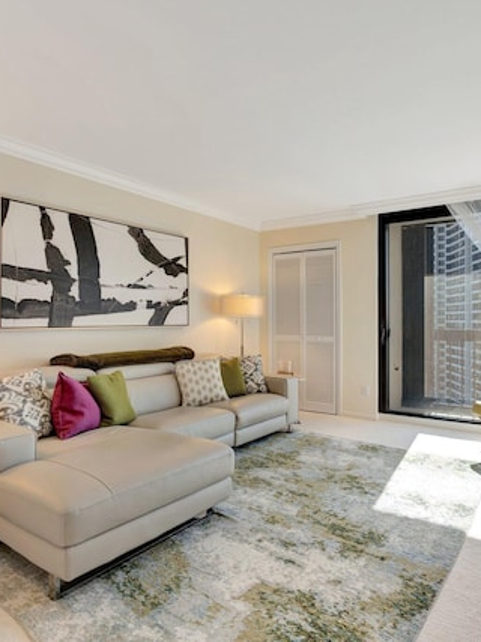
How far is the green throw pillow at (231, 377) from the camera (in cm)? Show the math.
Opposite edges: (229, 358), (237, 397)
Physical size ≈ 39.0 cm
Apparent size = √((237 - 229)² + (397 - 358)²) = 40 px
Focal length ≈ 430 px
Depth = focal length · physical size / apparent size = 430 · 39.0 / 40 = 419.2 cm
